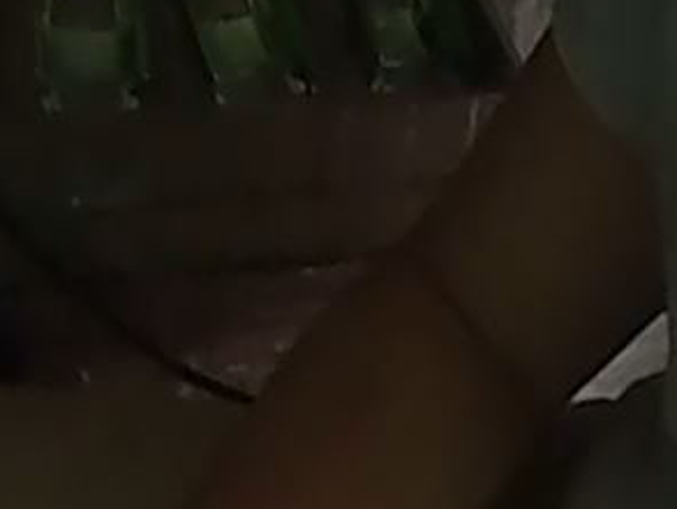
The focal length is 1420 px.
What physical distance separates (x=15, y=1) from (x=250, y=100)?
0.124 m

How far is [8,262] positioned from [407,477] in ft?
0.987

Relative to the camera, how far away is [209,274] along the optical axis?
2.212 feet

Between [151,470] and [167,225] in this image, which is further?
[151,470]

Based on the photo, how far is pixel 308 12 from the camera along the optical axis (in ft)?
2.281

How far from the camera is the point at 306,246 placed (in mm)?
673

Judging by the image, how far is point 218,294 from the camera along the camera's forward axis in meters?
0.683

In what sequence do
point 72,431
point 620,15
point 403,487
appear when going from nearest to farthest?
point 620,15, point 403,487, point 72,431

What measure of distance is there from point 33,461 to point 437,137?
26.0 cm

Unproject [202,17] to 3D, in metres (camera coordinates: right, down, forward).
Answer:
(-0.066, -0.115, 0.686)

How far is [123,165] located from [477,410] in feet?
0.952

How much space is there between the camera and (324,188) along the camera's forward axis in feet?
2.153

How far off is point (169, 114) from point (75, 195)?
5.8 cm

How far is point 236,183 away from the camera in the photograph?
0.650 meters

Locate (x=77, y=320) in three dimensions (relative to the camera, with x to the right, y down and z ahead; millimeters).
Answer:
(-124, 31, 671)

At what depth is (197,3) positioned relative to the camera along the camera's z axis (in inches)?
26.99

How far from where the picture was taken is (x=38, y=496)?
72.2 centimetres

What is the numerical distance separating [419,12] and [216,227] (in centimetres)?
16.0

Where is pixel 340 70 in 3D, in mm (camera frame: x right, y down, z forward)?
(1, -88, 680)

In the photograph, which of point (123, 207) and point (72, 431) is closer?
point (123, 207)

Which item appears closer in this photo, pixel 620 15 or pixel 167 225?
pixel 620 15

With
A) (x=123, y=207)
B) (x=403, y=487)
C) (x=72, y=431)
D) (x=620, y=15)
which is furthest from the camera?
(x=72, y=431)

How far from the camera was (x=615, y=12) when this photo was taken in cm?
35.2
